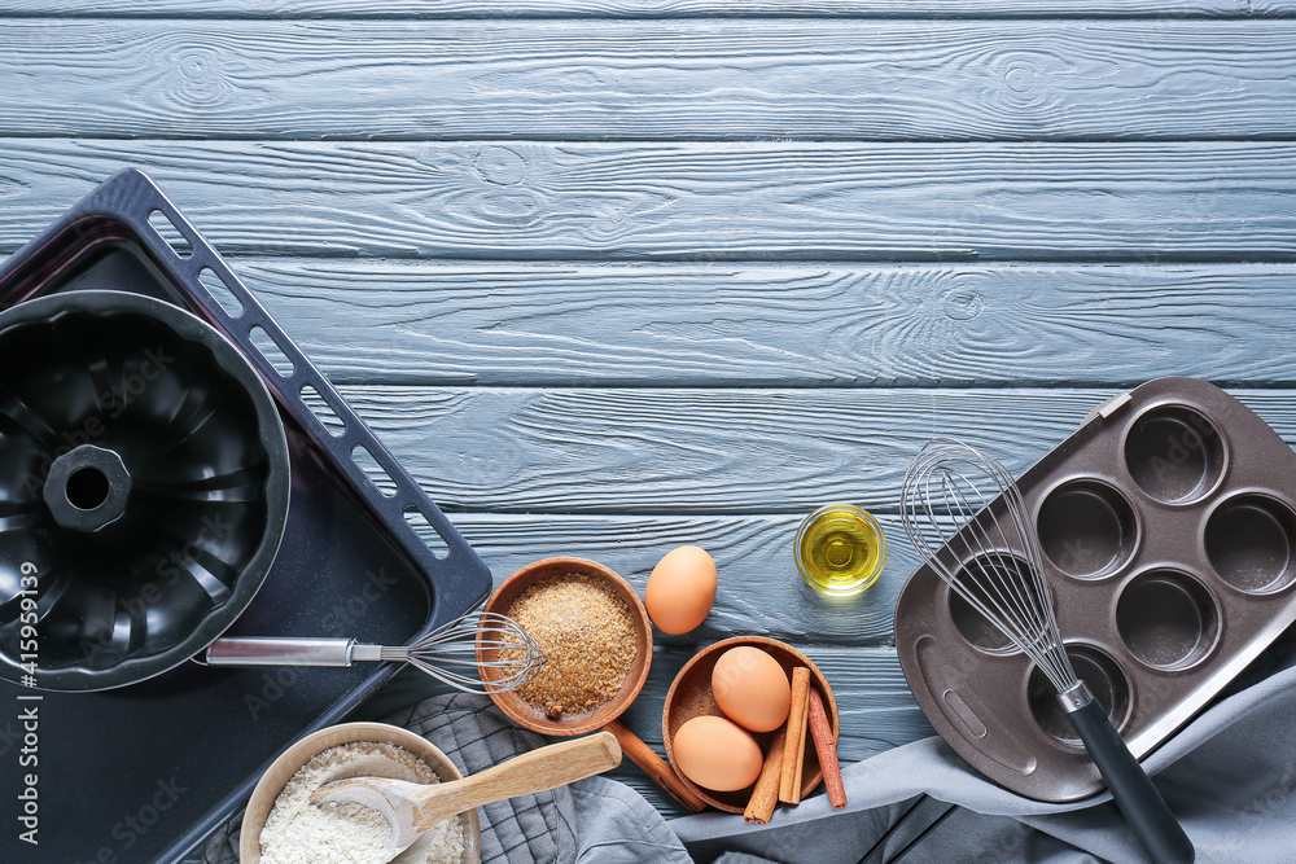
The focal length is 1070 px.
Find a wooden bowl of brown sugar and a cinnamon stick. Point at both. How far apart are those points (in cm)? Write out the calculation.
Wooden bowl of brown sugar: pixel (578, 643), depth: about 67.6 cm
Cinnamon stick: pixel (796, 737), depth: about 67.5 cm
Offset across the image: about 15.0 cm
Depth offset = 67.6 - 67.5 = 0.1 cm
Straight-line distance = sqrt(offset across the image^2 + depth offset^2) = sqrt(15.0^2 + 0.1^2) = 15.0 cm
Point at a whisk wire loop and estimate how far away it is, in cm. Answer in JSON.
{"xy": [984, 547], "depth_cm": 68.3}
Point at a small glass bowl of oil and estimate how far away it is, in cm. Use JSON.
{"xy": [840, 549], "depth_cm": 73.7}
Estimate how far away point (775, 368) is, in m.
0.750
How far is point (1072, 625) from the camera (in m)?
0.684
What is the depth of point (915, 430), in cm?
74.6
